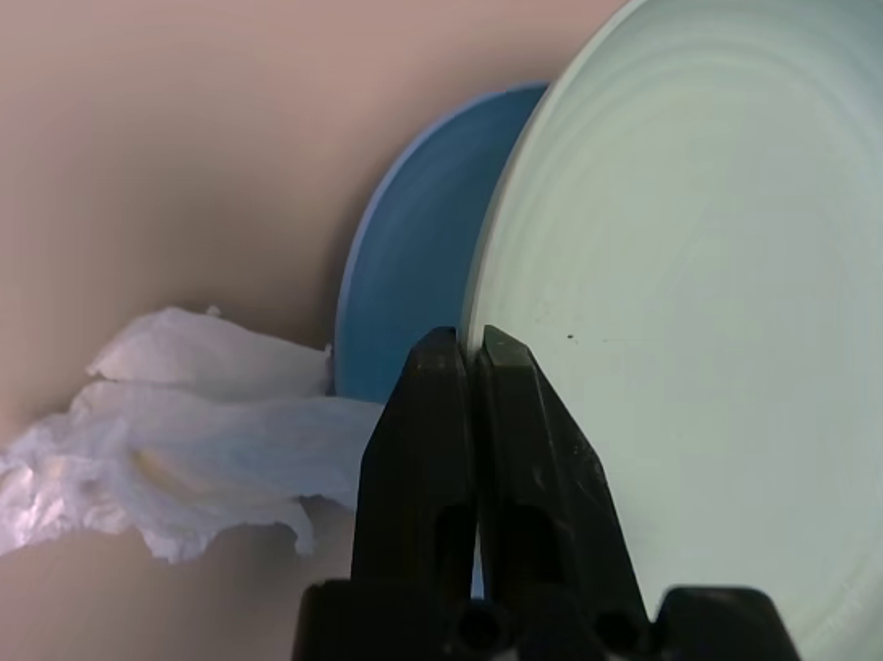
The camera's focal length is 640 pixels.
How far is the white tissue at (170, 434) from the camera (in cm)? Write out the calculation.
Physical span ≈ 6.6 cm
Opposite edges: (170, 309), (172, 561)
Span in pixels = √((172 - 170)² + (561 - 309)²) = 252 px
Distance = focal length · physical span / span in pixels = 640 · 6.6 / 252 = 16.8 cm
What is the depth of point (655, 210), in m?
0.147
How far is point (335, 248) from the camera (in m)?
0.200
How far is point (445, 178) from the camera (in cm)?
20.2
